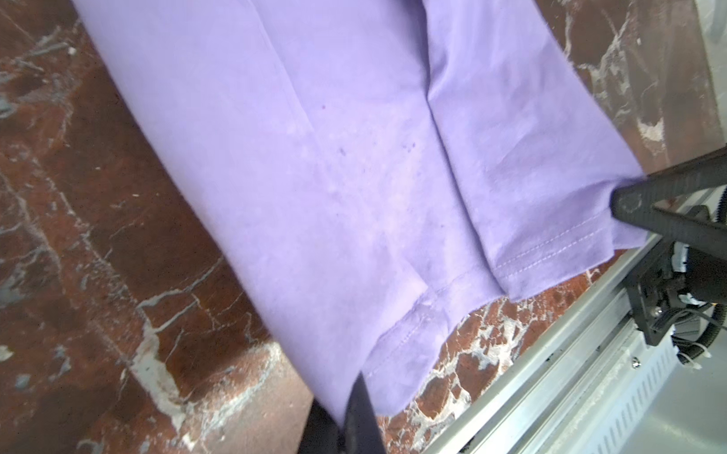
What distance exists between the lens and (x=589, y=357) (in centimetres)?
27.8

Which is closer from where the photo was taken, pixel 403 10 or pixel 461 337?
pixel 403 10

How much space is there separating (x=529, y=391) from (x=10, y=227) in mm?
309

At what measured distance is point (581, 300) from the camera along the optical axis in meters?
0.277

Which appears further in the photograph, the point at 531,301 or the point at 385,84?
the point at 531,301

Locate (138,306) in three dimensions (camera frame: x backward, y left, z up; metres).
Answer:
(-0.119, 0.094, -0.031)

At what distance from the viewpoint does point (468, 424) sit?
0.680ft

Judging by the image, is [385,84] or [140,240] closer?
[140,240]

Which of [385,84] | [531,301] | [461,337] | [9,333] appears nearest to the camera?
[9,333]

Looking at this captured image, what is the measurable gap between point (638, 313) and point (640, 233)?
0.193m

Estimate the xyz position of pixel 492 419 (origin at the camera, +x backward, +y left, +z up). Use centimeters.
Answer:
(-22.0, -8.8, -12.4)

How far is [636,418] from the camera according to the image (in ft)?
0.996

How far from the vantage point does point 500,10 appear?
0.170 metres

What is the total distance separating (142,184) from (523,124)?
19.7 centimetres

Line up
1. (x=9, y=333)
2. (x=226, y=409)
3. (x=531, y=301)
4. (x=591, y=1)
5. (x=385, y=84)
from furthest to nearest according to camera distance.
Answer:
(x=591, y=1)
(x=531, y=301)
(x=385, y=84)
(x=226, y=409)
(x=9, y=333)

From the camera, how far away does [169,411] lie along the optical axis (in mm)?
124

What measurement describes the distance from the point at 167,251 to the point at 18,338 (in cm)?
5.4

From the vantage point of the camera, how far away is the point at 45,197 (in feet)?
0.345

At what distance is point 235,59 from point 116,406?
5.53 inches

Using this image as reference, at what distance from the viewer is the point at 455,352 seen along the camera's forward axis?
0.669 feet

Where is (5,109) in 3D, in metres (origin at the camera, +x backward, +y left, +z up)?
(-0.100, 0.132, 0.040)

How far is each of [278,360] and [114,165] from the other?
109 millimetres

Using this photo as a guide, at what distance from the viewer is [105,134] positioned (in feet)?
0.374
